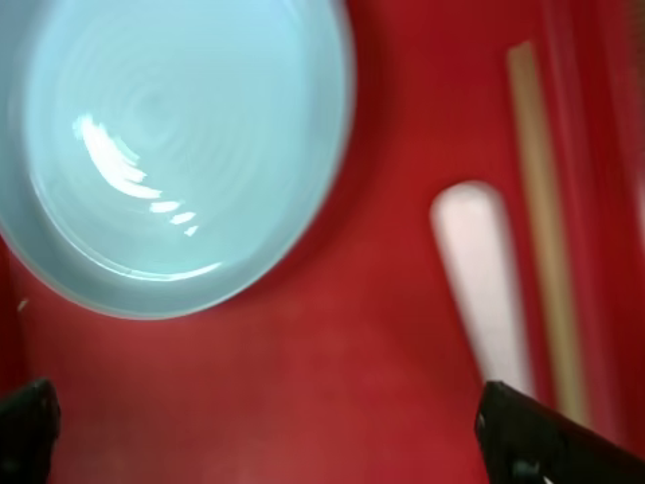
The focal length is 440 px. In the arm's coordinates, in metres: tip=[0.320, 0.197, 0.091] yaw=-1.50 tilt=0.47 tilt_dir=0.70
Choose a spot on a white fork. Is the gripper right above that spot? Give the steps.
White fork: pixel (485, 296)
Spot straight below the gripper: (332, 309)
Offset right in the image ≈ 0.061 m
Offset up in the image ≈ 0.010 m
Image right, in the arm's axes = (cos(yaw), sin(yaw)) = (cos(-1.50), sin(-1.50)) = (0.071, -0.997)
Image up, in the arm's axes = (-sin(yaw), cos(yaw)) = (0.997, 0.071)
Move = offset right · image right + offset up · image up = 0.061 · (0.071, -0.997) + 0.010 · (0.997, 0.071) = (0.014, -0.060) m
Target = tip + move = (0.320, 0.197) + (0.014, -0.060) = (0.334, 0.137) m
Length of the move = √(0.014² + (-0.060)²) = 0.062 m
Lined up (within 0.02 m)? 0.062 ≥ 0.02, so no
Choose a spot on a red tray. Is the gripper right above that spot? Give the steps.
Red tray: pixel (298, 351)
Spot straight below the gripper: (332, 309)
Offset right in the image ≈ -0.014 m
Offset up in the image ≈ -0.020 m
Image right, in the arm's axes = (cos(yaw), sin(yaw)) = (cos(-1.50), sin(-1.50)) = (0.071, -0.997)
Image up, in the arm's axes = (-sin(yaw), cos(yaw)) = (0.997, 0.071)
Move = offset right · image right + offset up · image up = -0.014 · (0.071, -0.997) + (-0.020) · (0.997, 0.071) = (-0.021, 0.013) m
Target = tip + move = (0.320, 0.197) + (-0.021, 0.013) = (0.299, 0.210) m
Length of the move = √((-0.021)² + 0.013²) = 0.025 m
Lined up (within 0.02 m)? 0.025 ≥ 0.02, so no
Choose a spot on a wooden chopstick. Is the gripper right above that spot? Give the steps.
Wooden chopstick: pixel (547, 217)
Spot straight below the gripper: (332, 309)
Offset right in the image ≈ 0.081 m
Offset up in the image ≈ 0.040 m
Image right, in the arm's axes = (cos(yaw), sin(yaw)) = (cos(-1.50), sin(-1.50)) = (0.071, -0.997)
Image up, in the arm's axes = (-sin(yaw), cos(yaw)) = (0.997, 0.071)
Move = offset right · image right + offset up · image up = 0.081 · (0.071, -0.997) + 0.040 · (0.997, 0.071) = (0.046, -0.078) m
Target = tip + move = (0.320, 0.197) + (0.046, -0.078) = (0.366, 0.119) m
Length of the move = √(0.046² + (-0.078)²) = 0.091 m
Lined up (within 0.02 m)? 0.091 ≥ 0.02, so no
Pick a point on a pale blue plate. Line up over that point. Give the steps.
Pale blue plate: pixel (161, 149)
Spot straight below the gripper: (332, 309)
Offset right in the image ≈ -0.081 m
Offset up in the image ≈ 0.071 m
Image right, in the arm's axes = (cos(yaw), sin(yaw)) = (cos(-1.50), sin(-1.50)) = (0.071, -0.997)
Image up, in the arm's axes = (-sin(yaw), cos(yaw)) = (0.997, 0.071)
Move = offset right · image right + offset up · image up = -0.081 · (0.071, -0.997) + 0.071 · (0.997, 0.071) = (0.065, 0.086) m
Target = tip + move = (0.320, 0.197) + (0.065, 0.086) = (0.385, 0.283) m
Length of the move = √(0.065² + 0.086²) = 0.108 m
Lined up before moving (within 0.02 m)? 0.108 ≥ 0.02, so no
